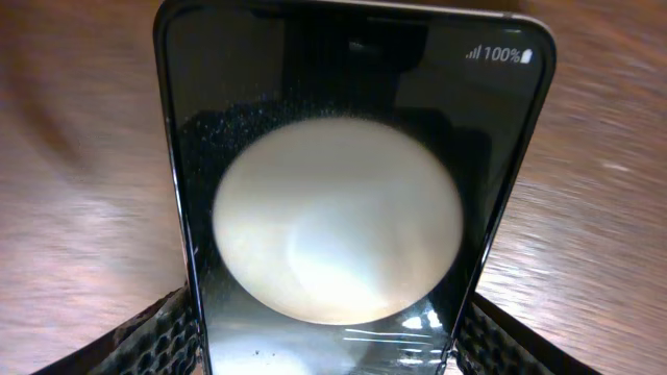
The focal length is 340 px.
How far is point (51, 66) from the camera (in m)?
0.07
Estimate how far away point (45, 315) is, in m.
0.10
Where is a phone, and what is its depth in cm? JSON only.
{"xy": [436, 72], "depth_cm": 5.9}
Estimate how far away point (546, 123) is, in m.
0.07
